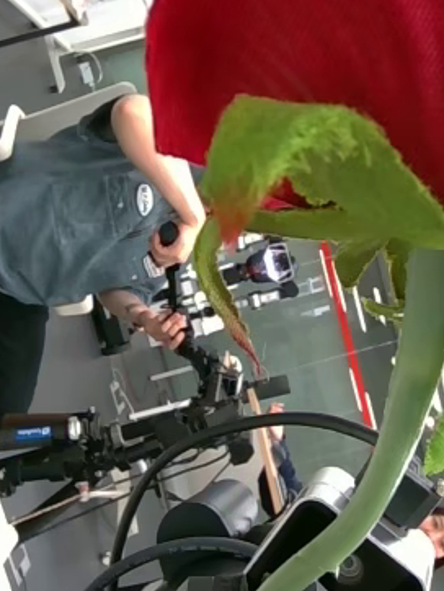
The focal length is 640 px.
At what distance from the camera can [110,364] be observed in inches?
178.54

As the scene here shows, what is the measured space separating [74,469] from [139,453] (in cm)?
11.4

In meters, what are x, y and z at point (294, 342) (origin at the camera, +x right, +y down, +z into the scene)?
(0.571, 0.364, 5.022)

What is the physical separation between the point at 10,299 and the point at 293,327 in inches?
149.11

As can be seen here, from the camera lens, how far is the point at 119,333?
457.4 cm

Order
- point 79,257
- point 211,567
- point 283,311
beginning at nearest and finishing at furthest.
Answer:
point 211,567
point 79,257
point 283,311

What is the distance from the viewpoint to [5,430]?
1.200 m

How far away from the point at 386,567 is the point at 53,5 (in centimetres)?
466.5

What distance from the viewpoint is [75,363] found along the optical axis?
12.653 ft

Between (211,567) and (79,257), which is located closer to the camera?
(211,567)

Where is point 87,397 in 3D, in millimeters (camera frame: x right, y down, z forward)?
(-803, 610, 3900)

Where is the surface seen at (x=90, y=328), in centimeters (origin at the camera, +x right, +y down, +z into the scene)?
(-87.1, 22.1, 432.6)

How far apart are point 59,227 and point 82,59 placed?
4028 mm

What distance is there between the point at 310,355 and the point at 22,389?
3.785 metres

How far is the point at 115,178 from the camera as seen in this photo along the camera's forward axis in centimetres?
125.2

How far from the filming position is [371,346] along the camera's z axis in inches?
198.87

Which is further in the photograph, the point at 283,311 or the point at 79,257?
the point at 283,311

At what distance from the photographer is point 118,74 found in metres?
4.881

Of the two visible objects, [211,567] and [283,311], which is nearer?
[211,567]

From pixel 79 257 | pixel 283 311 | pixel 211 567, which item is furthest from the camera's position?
pixel 283 311

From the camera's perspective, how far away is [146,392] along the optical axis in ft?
16.012

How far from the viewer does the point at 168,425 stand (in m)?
1.173

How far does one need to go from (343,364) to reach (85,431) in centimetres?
404.2
